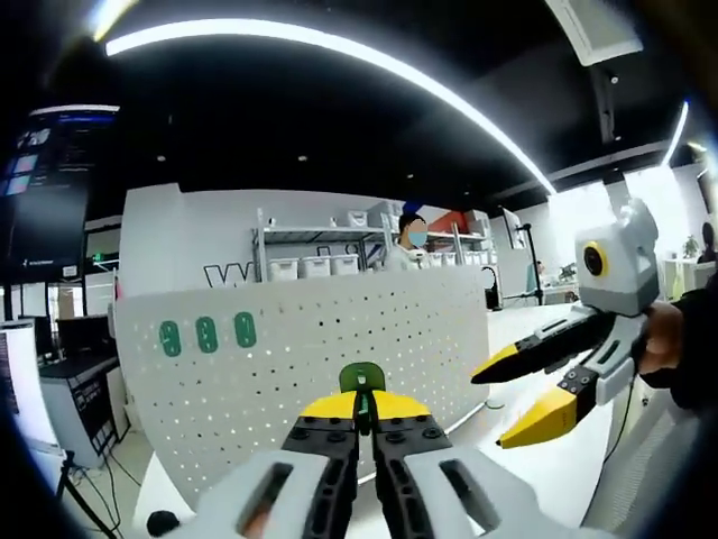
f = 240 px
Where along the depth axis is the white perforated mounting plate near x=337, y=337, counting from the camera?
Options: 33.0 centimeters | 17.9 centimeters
33.0 centimeters
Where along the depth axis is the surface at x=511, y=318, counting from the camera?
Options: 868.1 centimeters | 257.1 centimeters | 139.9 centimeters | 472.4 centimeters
139.9 centimeters
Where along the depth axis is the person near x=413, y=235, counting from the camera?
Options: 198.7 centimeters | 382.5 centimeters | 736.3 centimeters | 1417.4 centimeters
198.7 centimeters
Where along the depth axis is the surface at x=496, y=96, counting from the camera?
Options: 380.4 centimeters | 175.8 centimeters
175.8 centimeters
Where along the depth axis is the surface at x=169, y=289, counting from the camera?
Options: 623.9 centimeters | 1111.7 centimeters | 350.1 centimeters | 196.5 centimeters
196.5 centimeters
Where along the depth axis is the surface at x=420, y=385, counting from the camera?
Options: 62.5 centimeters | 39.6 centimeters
39.6 centimeters
